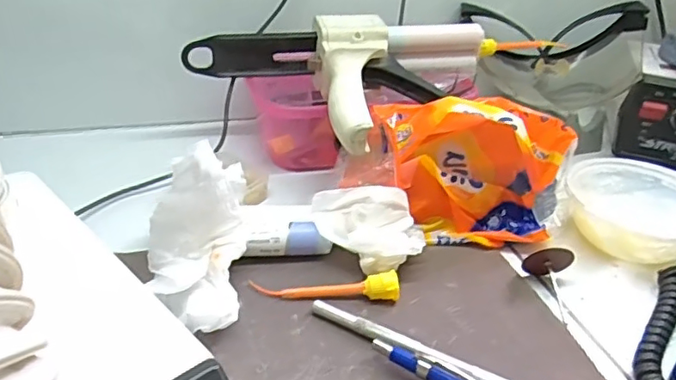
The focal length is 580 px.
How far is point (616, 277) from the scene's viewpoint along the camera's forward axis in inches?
15.82

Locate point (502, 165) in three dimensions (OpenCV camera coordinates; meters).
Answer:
(0.118, -0.017, 0.415)

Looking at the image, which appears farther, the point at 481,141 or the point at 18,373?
the point at 481,141

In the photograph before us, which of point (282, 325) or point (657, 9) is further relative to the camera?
point (657, 9)

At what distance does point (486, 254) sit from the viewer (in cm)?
40.6

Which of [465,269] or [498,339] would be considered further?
[465,269]

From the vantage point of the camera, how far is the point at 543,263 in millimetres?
387

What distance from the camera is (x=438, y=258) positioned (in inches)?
15.57

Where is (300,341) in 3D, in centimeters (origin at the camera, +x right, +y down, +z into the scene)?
(-2.1, 8.4, 32.4)

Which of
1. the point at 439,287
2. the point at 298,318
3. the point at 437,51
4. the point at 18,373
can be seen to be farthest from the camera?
the point at 437,51

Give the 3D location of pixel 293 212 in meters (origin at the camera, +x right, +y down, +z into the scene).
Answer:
(-0.029, 0.015, 0.381)

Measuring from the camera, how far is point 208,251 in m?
0.341

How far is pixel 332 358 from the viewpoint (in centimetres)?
31.6

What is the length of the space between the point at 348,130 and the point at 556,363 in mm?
189

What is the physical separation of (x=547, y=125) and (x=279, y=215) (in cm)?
19.4

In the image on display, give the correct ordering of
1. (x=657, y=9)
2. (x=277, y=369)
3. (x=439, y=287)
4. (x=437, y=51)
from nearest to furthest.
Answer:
(x=277, y=369)
(x=439, y=287)
(x=437, y=51)
(x=657, y=9)

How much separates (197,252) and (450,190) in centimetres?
17.5

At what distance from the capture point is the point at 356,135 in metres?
0.386

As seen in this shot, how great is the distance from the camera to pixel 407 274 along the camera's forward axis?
1.247 ft

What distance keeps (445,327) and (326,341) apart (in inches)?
2.80

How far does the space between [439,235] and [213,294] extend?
0.549 feet

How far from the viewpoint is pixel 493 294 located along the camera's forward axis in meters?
0.370

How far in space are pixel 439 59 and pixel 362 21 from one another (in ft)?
0.280
